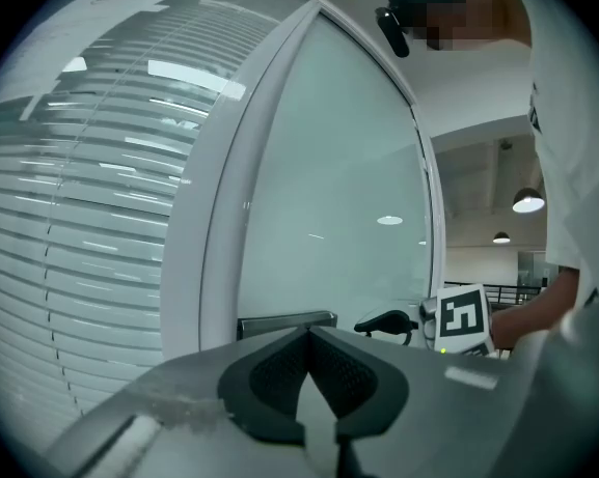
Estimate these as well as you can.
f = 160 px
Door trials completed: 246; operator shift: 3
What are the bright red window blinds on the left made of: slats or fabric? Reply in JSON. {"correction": "the blinds are not bright red; they look pale grey or white", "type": "slats"}
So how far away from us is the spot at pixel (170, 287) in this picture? 9.5 cm
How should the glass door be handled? Move it slowly by its handle and avoid knocking the glass.
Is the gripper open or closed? Closed, or nearly so
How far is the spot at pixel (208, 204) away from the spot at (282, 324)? 16.7 cm
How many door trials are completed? 246 trials
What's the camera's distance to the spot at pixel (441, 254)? 65.7 cm
